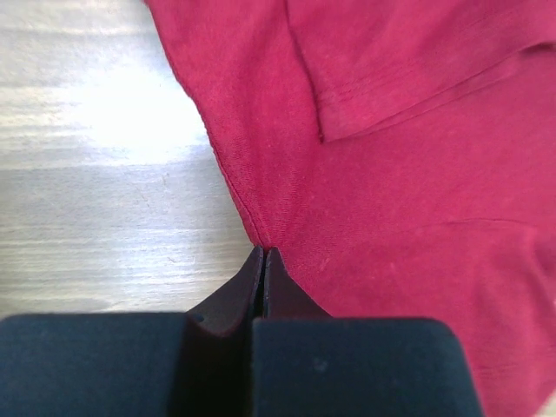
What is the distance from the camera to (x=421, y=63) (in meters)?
0.181

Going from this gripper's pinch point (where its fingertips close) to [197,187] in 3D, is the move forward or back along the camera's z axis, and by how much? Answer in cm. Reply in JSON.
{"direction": "forward", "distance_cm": 4.2}

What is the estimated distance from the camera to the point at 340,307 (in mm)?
202

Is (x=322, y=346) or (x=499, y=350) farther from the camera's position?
(x=499, y=350)

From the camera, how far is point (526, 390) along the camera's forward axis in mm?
221

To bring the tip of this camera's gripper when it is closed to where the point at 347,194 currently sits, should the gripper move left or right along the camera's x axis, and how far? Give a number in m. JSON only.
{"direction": "right", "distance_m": 0.045}

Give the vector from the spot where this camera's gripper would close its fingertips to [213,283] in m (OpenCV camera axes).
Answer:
(-0.034, 0.024, 0.054)

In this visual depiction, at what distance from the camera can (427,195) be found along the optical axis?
0.196 meters

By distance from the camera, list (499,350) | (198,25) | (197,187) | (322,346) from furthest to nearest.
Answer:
(499,350) > (197,187) > (198,25) > (322,346)

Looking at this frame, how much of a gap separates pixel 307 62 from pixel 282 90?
0.064ft

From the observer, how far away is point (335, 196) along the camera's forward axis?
0.192 meters

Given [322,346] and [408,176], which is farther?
[408,176]

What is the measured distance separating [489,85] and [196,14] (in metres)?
0.163

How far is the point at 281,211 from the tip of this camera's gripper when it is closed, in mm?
41

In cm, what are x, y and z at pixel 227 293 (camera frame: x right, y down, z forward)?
(-1.5, 2.2, 9.4)

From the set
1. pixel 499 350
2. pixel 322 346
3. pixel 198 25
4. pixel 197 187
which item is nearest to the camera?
pixel 322 346

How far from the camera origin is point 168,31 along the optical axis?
16.8cm

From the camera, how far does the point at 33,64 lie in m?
0.172

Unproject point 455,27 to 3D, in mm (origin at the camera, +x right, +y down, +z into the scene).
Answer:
(93, -98, 178)

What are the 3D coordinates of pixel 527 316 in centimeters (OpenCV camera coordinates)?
(15.8, 6.6, 21.4)

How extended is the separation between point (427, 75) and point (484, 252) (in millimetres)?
111

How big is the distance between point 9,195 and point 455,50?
0.253 m

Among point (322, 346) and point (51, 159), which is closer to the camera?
point (322, 346)

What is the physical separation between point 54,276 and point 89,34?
0.134 metres

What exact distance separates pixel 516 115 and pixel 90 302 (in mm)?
270

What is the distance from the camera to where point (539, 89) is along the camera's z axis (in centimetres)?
19.1

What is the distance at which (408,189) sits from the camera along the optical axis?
0.194 m
